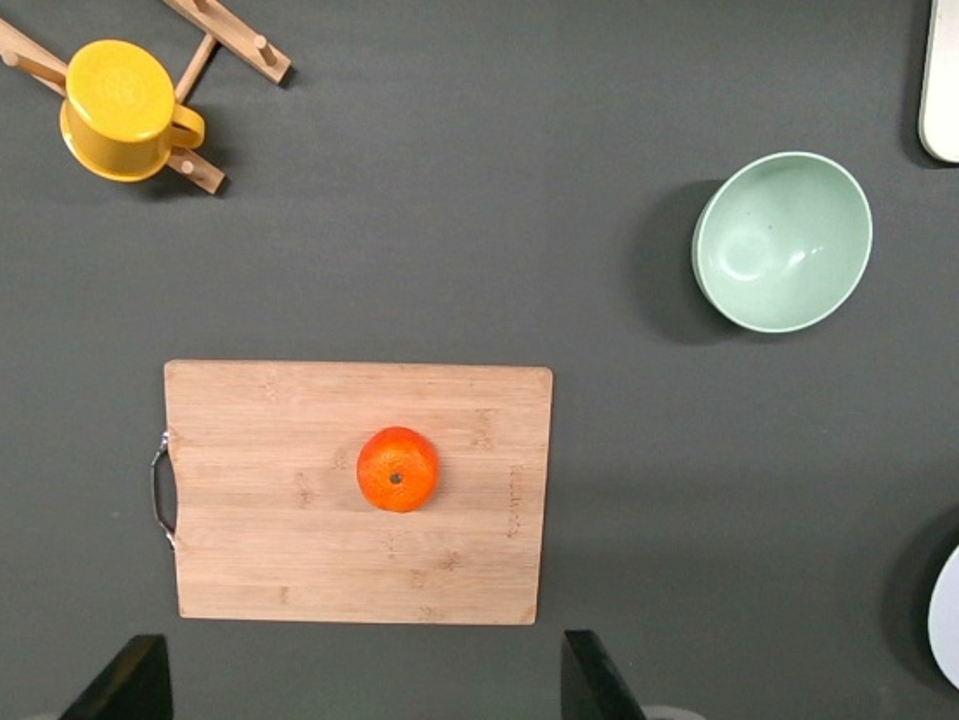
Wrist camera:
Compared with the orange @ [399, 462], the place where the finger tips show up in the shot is lower.
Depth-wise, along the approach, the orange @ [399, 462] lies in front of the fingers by 371 millimetres.
